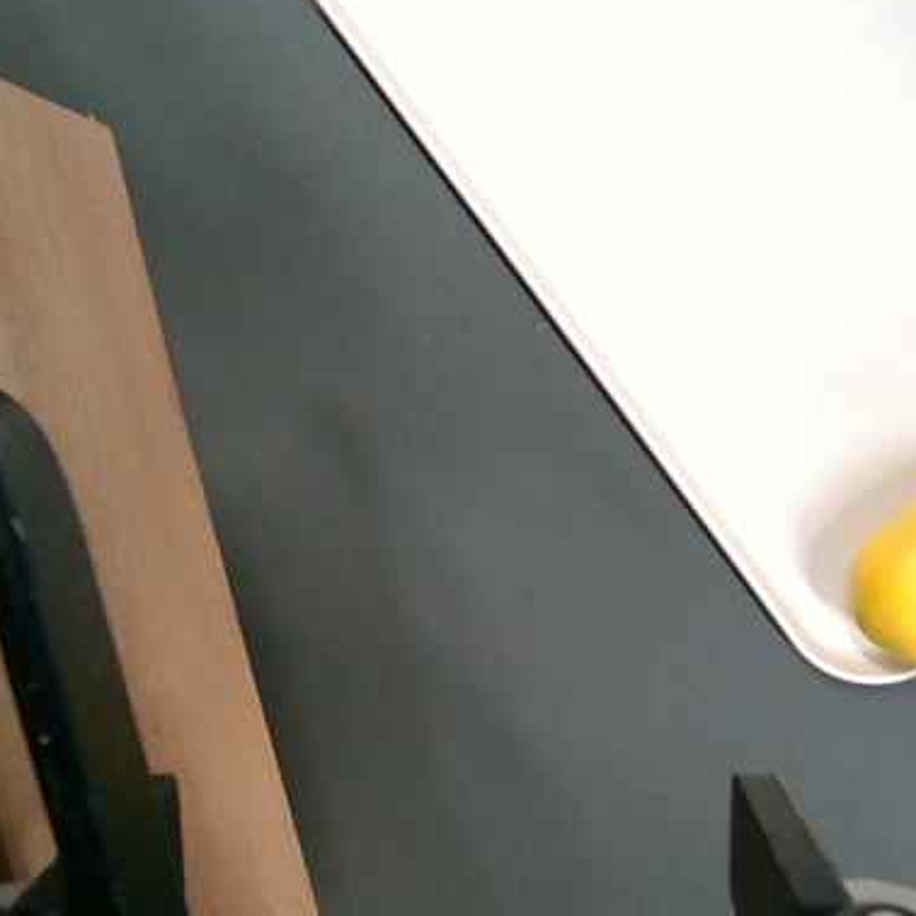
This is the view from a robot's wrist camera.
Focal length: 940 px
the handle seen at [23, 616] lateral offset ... 1.8 in to the left.
